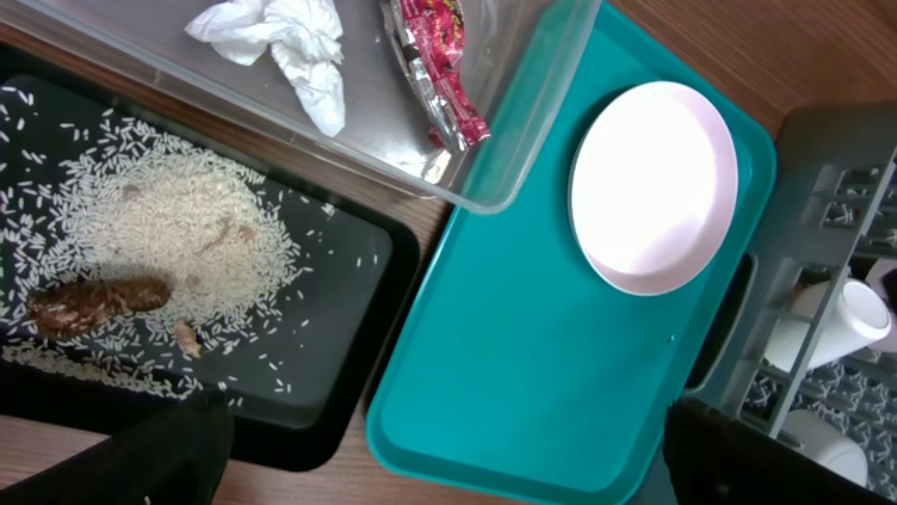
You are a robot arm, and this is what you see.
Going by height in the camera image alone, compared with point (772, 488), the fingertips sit higher.
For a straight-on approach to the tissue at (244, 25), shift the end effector 116 mm to the left and 75 mm up.
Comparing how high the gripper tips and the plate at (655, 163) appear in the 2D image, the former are lower.
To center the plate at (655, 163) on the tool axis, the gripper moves 186 mm to the right and 36 mm down.
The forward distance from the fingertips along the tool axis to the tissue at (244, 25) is 214 mm.
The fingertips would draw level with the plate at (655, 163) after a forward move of 337 mm.
